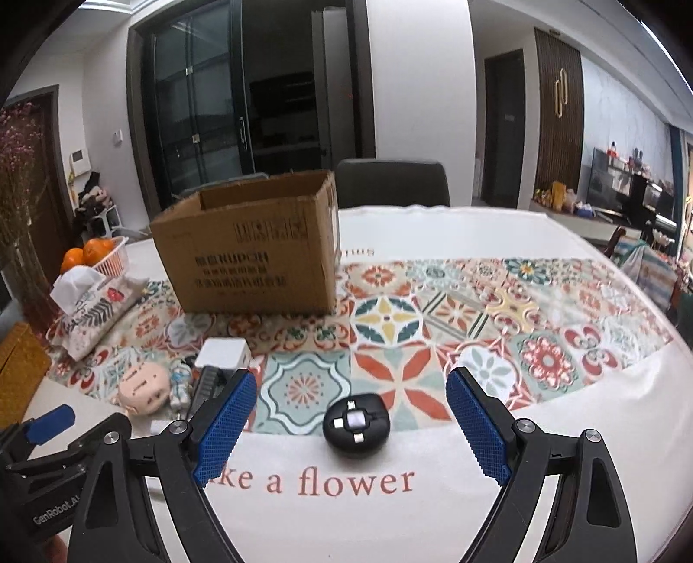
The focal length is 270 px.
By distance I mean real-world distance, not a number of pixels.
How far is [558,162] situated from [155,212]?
3.564 meters

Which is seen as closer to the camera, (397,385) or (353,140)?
(397,385)

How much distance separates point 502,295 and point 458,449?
0.798 ft

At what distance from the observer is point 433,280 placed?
382mm

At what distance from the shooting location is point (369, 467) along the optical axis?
17.8cm

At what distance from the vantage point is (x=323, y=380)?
0.251 m

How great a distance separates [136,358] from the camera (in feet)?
0.899

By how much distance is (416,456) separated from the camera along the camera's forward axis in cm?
18.2

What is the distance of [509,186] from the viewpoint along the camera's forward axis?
2.546 m

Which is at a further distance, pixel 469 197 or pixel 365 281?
pixel 469 197

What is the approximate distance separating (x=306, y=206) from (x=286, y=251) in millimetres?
55

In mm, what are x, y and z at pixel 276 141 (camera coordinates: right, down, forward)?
(-754, -1609, 2323)

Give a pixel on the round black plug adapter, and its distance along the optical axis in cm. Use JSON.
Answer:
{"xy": [355, 426], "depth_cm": 18.3}

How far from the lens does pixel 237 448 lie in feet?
0.626

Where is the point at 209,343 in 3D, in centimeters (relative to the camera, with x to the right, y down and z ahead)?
(-15.7, 5.0, 26.6)

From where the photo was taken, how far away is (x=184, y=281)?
1.016 ft

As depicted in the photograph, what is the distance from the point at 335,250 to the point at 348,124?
1408 millimetres

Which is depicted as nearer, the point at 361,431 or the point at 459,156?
the point at 361,431
